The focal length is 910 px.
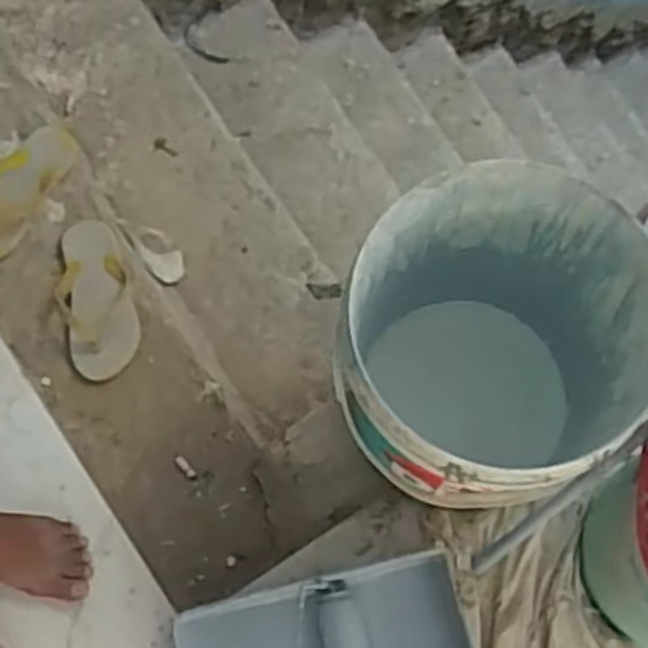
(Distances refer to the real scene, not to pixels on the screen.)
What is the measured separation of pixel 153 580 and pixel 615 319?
0.651m

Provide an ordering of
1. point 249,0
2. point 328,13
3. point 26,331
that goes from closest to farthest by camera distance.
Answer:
point 26,331 → point 249,0 → point 328,13

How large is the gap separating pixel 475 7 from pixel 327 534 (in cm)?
164.5

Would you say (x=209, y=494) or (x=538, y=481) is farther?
(x=209, y=494)

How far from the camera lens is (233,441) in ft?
4.085

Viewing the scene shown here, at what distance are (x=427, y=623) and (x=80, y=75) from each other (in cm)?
106.2

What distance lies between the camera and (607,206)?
0.908m

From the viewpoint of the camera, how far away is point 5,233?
1.321m

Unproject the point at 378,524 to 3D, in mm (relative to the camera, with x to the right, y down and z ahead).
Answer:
(71, 262, 1167)

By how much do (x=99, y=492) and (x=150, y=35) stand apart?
2.638 ft

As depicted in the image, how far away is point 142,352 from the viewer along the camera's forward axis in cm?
128.8

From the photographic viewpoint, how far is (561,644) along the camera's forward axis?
1078mm

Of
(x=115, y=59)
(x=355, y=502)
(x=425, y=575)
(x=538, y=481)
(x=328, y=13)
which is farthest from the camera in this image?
(x=328, y=13)

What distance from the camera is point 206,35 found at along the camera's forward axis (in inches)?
74.37

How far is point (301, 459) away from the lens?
1177 millimetres

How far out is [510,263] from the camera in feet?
3.482

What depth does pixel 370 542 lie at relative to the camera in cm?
116.2

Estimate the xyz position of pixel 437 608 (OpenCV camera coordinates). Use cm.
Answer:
(13.5, 33.9, 104.9)

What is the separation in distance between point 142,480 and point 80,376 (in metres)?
0.167

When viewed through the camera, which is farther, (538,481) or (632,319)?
(632,319)

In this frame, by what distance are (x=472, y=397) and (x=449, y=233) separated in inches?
10.07

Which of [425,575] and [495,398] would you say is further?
[495,398]

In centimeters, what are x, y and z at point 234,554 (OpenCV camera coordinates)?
(-11.7, 30.3, 117.3)
